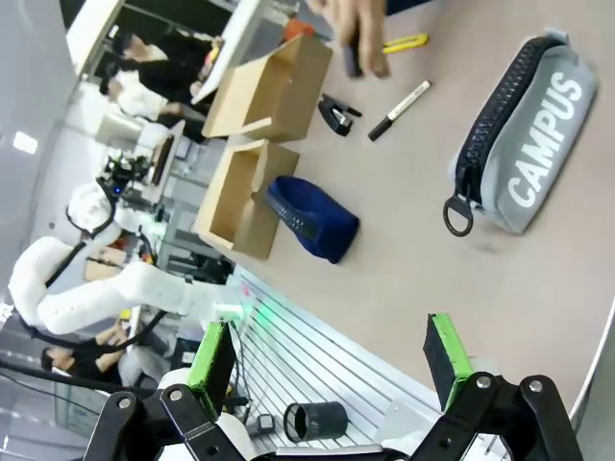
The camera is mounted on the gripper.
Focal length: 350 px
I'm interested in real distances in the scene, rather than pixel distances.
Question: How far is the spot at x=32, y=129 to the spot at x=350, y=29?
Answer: Estimated: 476.2 cm.

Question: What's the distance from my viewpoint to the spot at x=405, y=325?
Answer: The depth is 41.5 cm.

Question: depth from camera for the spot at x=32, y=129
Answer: 332.5 cm from the camera.

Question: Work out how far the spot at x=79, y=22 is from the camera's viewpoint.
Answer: Around 431.1 cm.

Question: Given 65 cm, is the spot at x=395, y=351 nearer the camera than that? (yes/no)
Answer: yes

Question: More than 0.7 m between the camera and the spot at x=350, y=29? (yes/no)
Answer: no

